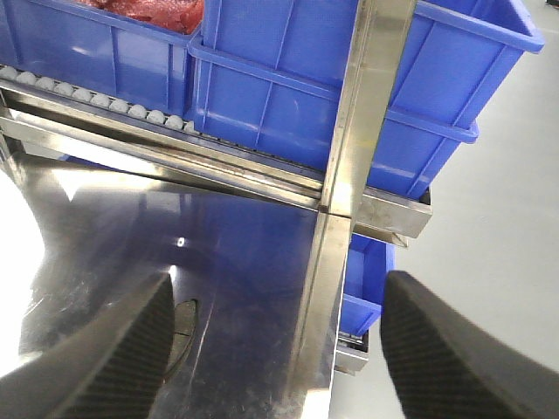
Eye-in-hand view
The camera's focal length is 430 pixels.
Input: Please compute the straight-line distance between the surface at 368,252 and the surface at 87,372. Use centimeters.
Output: 137.4
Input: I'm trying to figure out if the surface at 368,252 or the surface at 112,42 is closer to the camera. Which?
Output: surface at 112,42
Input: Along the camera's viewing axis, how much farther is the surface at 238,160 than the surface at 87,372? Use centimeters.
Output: 69.0
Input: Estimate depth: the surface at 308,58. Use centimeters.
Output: 65.5
